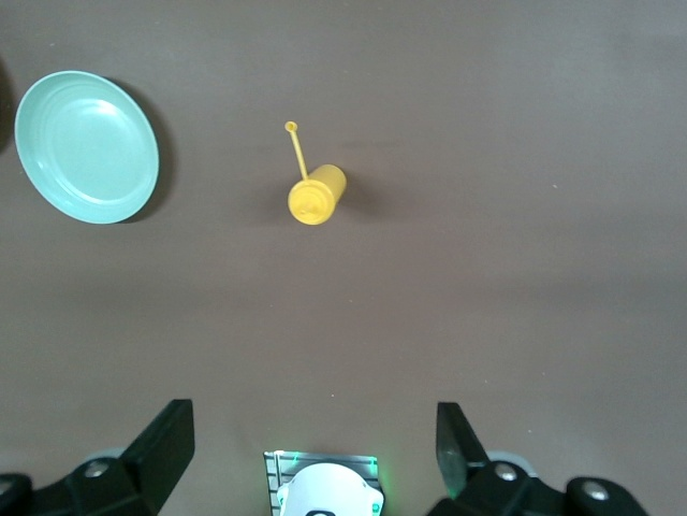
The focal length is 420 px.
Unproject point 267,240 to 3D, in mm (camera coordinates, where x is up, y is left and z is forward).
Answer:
(28, 112, 597)

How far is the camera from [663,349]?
23.36 inches

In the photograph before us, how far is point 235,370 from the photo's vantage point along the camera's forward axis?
675 millimetres

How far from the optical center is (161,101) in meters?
0.55

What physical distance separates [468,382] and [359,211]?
0.32 m

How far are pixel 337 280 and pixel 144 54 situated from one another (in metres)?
0.39

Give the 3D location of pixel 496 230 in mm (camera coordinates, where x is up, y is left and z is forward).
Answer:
(39, -202, 559)

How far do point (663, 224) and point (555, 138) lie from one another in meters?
0.19

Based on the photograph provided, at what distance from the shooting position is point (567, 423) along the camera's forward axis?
648mm

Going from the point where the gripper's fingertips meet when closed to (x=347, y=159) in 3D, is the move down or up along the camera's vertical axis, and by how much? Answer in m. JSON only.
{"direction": "up", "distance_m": 0.192}

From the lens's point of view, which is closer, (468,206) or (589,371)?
(468,206)

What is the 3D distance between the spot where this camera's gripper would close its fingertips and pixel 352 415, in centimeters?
55.6

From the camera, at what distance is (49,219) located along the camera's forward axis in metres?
0.62

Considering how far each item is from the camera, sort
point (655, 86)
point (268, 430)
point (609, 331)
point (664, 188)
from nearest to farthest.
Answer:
point (655, 86)
point (664, 188)
point (609, 331)
point (268, 430)

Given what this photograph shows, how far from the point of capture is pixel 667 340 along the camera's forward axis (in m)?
0.59

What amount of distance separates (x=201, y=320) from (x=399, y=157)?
391 mm

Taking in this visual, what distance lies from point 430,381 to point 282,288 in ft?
0.89

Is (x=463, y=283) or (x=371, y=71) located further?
(x=463, y=283)

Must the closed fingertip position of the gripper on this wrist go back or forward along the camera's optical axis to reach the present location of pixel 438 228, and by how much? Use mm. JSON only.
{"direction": "forward", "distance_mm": 401}

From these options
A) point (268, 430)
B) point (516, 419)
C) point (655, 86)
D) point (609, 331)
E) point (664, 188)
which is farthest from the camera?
point (268, 430)

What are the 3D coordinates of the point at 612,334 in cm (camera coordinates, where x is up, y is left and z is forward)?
(-10.8, -38.4, 59.4)

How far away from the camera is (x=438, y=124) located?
52.3cm

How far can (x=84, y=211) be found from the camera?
0.59 meters

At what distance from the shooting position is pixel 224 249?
1.997 ft

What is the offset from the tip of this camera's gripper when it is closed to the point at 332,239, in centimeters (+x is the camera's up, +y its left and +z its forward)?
(8.9, 0.9, 42.3)

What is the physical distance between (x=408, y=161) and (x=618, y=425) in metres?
0.53

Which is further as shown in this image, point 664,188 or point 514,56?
point 664,188
